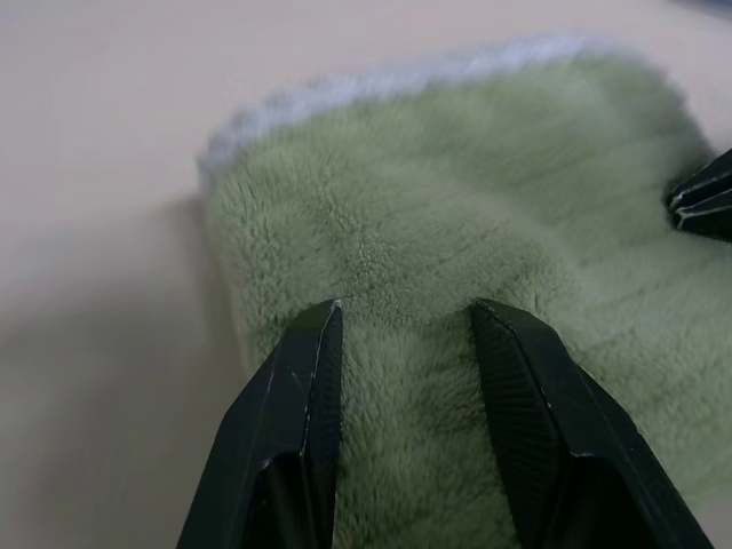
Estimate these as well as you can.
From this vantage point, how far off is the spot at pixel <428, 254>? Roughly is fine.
11 cm.
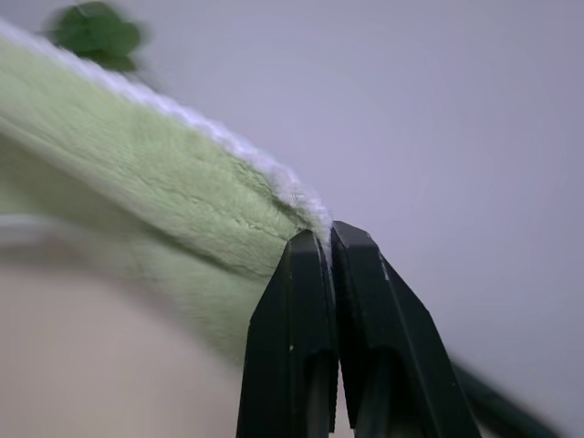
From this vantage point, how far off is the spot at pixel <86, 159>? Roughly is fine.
10 cm.
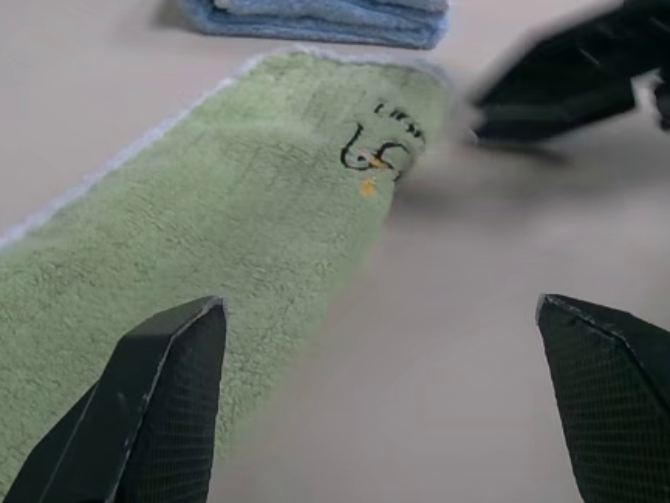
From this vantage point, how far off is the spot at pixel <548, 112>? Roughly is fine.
23 cm.
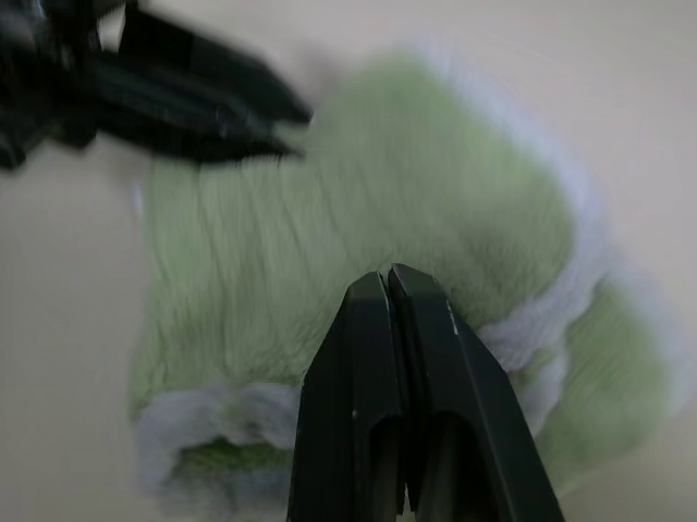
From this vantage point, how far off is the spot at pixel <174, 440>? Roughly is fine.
8 cm.
